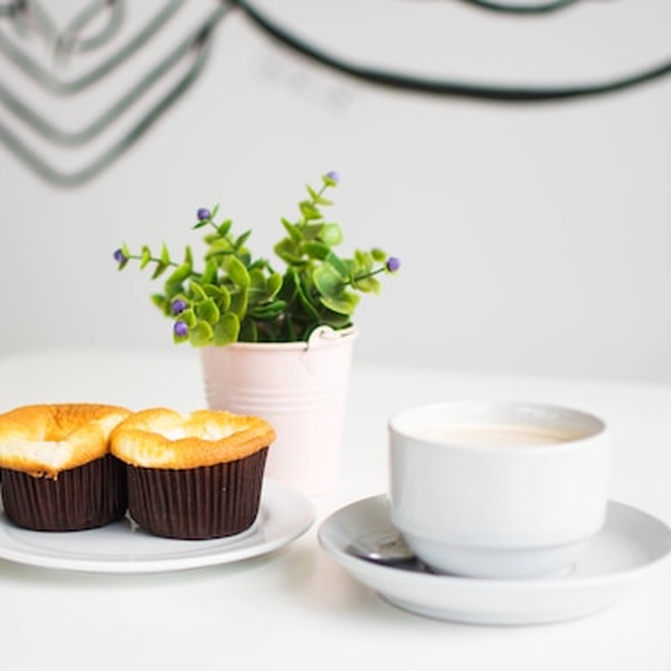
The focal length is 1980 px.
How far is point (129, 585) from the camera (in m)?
0.843
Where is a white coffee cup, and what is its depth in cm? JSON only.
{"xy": [498, 486], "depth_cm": 77.9}
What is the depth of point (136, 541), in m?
0.874
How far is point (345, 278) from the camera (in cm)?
98.1
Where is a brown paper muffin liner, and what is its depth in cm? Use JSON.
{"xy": [196, 498], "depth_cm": 86.4}
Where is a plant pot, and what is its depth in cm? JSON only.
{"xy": [290, 399], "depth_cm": 97.4}
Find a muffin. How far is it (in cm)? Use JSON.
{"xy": [193, 470], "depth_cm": 85.9}
